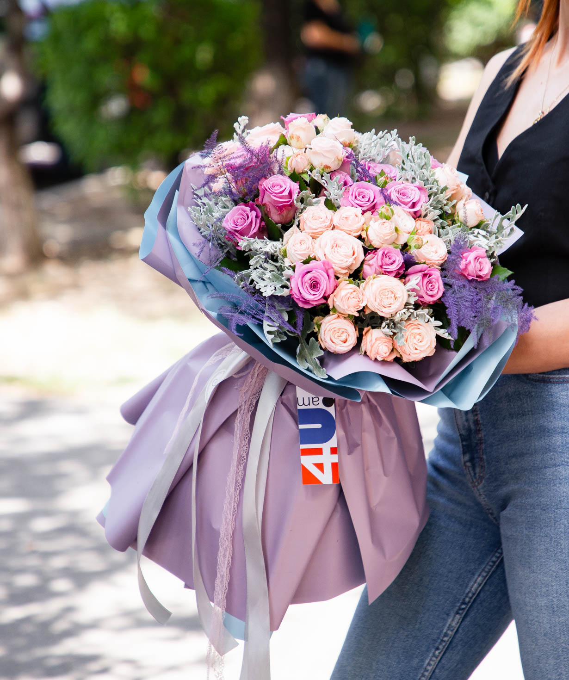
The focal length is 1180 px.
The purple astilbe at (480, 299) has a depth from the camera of 4.4 feet.
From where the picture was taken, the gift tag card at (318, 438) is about 4.6 feet away.
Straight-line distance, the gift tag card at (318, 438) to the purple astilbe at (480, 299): 0.8 feet.
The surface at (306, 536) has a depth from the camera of 4.7 feet.
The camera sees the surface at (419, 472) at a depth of 5.0 feet.
